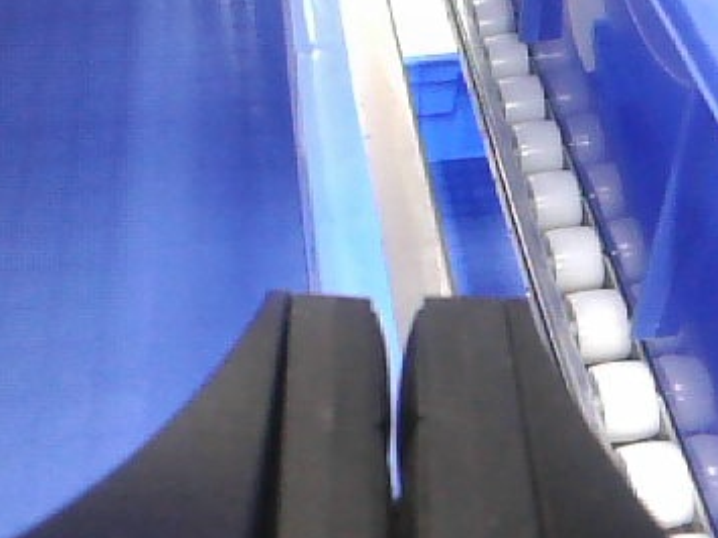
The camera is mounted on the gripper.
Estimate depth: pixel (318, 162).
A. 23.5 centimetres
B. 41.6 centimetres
A

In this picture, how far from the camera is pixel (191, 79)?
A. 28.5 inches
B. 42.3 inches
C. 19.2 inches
C

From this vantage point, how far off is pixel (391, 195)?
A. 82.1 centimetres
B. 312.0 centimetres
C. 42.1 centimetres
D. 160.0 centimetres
C

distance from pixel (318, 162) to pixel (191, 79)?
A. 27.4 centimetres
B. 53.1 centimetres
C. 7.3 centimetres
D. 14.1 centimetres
A

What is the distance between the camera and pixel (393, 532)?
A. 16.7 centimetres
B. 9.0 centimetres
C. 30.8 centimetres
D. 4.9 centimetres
B

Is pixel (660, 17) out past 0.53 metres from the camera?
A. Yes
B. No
B

